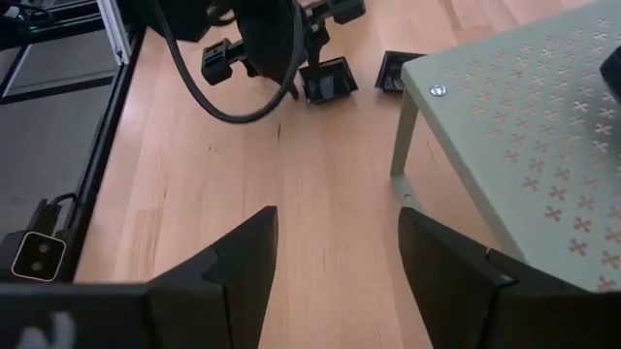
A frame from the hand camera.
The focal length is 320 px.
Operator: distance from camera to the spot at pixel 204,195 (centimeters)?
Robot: 35.3 centimeters, roughly.
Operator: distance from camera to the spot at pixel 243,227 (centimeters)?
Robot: 8.6 centimeters, roughly.
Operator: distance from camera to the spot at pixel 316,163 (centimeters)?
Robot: 35.0 centimeters, roughly.
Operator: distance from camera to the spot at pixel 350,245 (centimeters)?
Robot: 29.9 centimeters, roughly.
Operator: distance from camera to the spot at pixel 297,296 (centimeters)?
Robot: 28.5 centimeters, roughly.
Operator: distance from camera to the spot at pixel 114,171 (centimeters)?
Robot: 39.4 centimeters, roughly.
